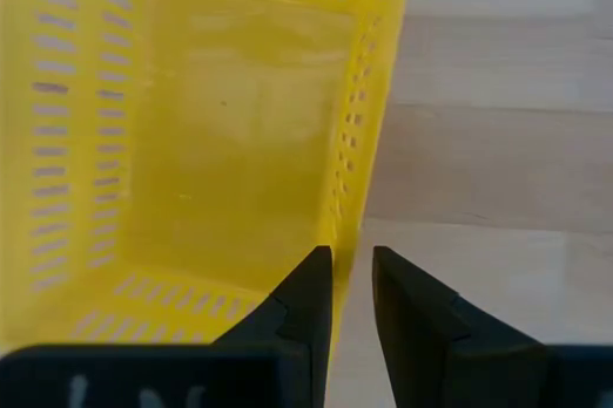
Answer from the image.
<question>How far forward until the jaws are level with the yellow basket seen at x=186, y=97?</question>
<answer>approx. 0.064 m</answer>
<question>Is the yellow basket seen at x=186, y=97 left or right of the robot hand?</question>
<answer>left</answer>
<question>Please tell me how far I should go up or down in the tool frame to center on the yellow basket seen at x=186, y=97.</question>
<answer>0.039 m up</answer>
